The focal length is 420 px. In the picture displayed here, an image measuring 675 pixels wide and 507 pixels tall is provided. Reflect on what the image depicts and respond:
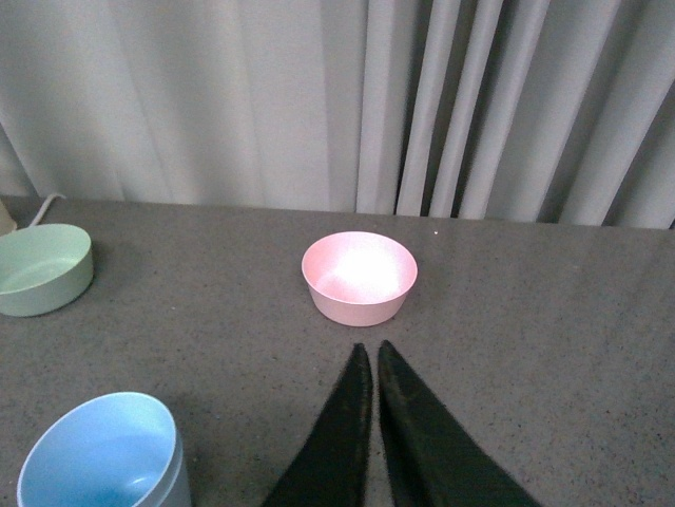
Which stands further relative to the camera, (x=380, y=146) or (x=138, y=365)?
(x=380, y=146)

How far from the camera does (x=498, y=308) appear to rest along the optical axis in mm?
456

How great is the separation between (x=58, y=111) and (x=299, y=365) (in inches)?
18.85

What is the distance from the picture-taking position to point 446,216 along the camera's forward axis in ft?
2.011

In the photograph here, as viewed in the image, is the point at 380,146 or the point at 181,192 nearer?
the point at 380,146

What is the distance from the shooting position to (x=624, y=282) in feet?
1.641

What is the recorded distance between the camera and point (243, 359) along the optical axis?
39.2 centimetres

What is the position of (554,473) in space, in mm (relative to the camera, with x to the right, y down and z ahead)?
(161, 160, 310)

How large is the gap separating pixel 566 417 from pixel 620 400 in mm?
58

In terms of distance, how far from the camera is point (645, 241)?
57.6 centimetres

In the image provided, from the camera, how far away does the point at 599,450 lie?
0.325m

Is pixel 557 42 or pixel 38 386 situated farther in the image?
pixel 557 42

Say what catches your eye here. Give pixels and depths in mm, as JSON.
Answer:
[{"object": "stacked cups", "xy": [101, 454], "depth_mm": 269}]

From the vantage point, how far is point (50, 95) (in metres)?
0.542

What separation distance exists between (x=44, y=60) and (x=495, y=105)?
0.556 m

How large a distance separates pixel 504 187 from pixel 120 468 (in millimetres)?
549

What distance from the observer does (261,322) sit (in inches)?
17.00

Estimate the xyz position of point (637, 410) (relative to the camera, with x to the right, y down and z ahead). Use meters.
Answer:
(0.256, 0.130, 0.355)
